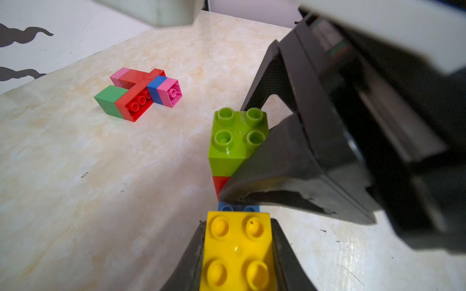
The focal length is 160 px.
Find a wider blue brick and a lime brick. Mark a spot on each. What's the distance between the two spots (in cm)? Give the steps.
Wider blue brick: pixel (157, 81), depth ≈ 26.5 cm
Lime brick: pixel (240, 128), depth ≈ 8.8 cm
Gap across the image ≈ 15.3 cm
Depth gap = 26.5 - 8.8 = 17.7 cm
Distance = √(gap across the image² + depth gap²) = √(15.3² + 17.7²) = 23.4 cm
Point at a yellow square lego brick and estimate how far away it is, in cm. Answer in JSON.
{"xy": [238, 256], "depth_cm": 7.3}
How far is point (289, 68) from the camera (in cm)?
6.7
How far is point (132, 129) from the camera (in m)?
0.244
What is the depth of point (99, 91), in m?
0.300
